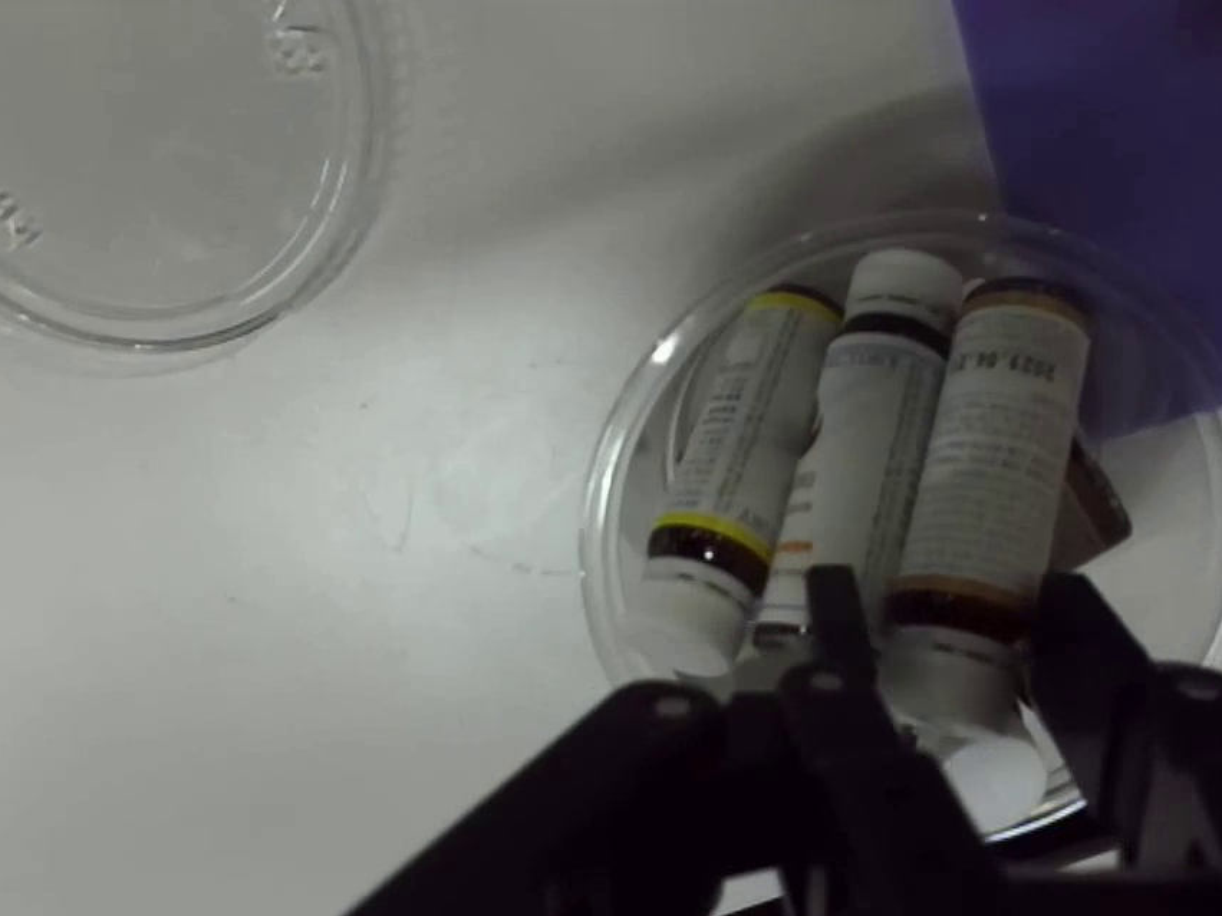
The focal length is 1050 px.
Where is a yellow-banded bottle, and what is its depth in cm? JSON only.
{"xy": [740, 444], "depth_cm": 19.6}
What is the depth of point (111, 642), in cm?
26.7
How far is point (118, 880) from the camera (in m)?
0.291
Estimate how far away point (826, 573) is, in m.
0.163
